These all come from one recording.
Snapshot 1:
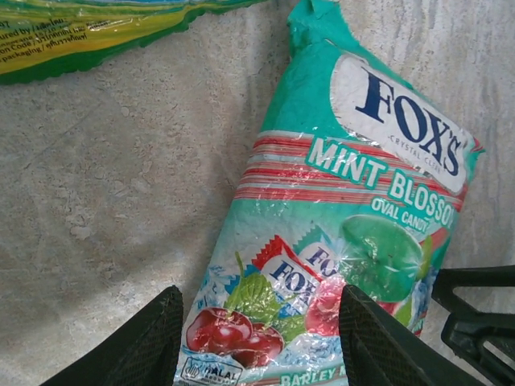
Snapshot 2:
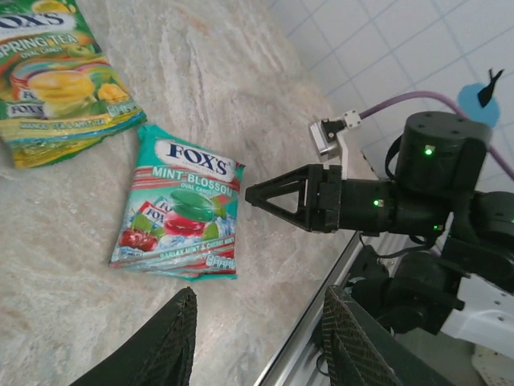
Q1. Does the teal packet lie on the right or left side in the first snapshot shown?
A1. Right

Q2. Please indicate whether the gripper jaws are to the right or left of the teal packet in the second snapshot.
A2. Right

